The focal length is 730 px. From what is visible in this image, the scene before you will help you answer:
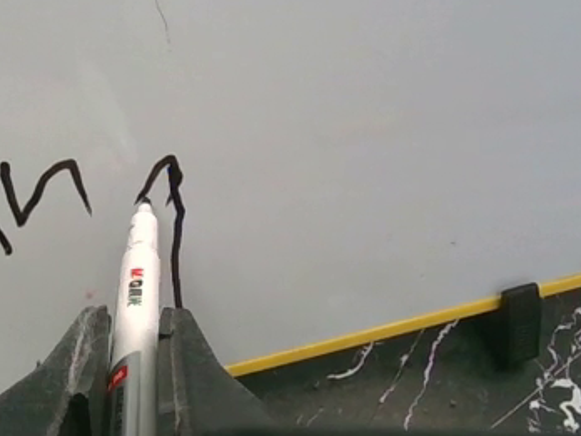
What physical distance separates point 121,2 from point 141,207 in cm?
5.7

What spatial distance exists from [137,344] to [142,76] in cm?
9.2

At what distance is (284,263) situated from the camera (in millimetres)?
242

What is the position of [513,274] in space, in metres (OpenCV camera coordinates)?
(0.077, 0.020, 0.271)

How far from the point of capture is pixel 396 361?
0.292 meters

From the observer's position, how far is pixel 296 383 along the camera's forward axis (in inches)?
11.18

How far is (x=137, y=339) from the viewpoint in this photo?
12.8 centimetres

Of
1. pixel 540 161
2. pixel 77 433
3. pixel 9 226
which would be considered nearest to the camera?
pixel 77 433

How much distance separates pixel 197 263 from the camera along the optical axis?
0.234m

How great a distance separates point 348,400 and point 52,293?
0.122m

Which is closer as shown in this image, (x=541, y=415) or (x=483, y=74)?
(x=483, y=74)

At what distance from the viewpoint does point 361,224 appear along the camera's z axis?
0.792 ft

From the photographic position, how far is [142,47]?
19.0 centimetres

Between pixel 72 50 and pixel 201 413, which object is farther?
pixel 72 50

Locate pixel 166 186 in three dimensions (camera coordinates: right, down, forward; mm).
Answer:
(-38, -9, 215)

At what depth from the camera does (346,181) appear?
23.0 cm

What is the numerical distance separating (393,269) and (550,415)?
8.6cm

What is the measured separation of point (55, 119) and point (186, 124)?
37 mm

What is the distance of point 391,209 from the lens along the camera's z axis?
241 mm

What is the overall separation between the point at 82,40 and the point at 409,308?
0.489ft

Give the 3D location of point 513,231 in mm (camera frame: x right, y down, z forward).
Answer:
(74, 5, 260)

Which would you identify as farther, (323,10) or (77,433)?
(323,10)

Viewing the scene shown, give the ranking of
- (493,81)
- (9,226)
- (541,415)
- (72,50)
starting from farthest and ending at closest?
(541,415) > (493,81) > (9,226) > (72,50)
